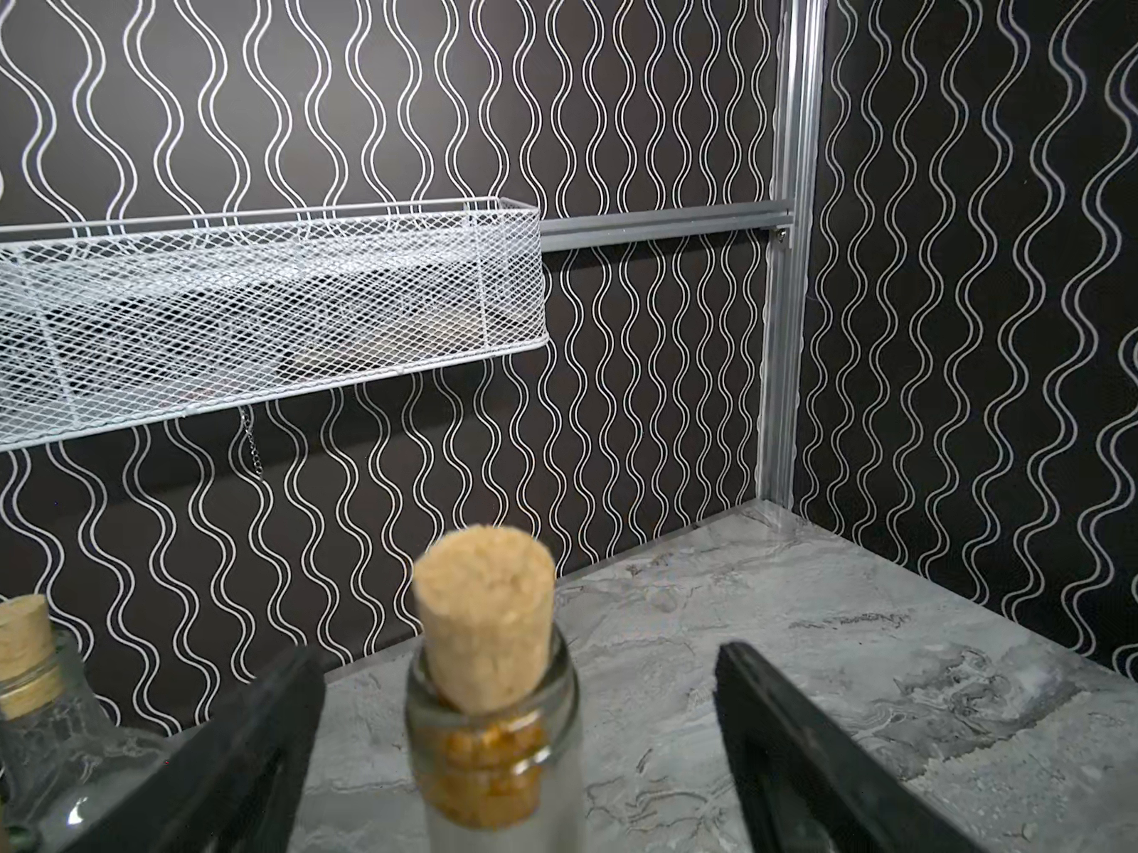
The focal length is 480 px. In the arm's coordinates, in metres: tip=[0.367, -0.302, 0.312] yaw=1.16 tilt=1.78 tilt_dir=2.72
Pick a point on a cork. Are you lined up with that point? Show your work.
Cork: at (484, 591)
Where the gripper would land if lowered straight down: below the image
Error right in the image ~ -0.003 m
Error up in the image ~ -0.020 m (measured parallel to the ground, though from here the point appears above the landing spot)
Image right, in the arm's axes = (cos(yaw), sin(yaw)) = (cos(1.16), sin(1.16)) = (0.399, 0.917)
Image up, in the arm's axes = (-sin(yaw), cos(yaw)) = (-0.917, 0.399)
Move = error right * image right + error up * image up = -0.003 * (0.399, 0.917) + (-0.020) * (-0.917, 0.399) = (0.017, -0.011) m
New position = tip + move = (0.367, -0.302) + (0.017, -0.011) = (0.384, -0.313) m
Distance to move = sqrt(0.017**2 + (-0.011)**2) = 0.02025 m
Lined up (within 0.02 m)? 0.02025 >= 0.02, so no
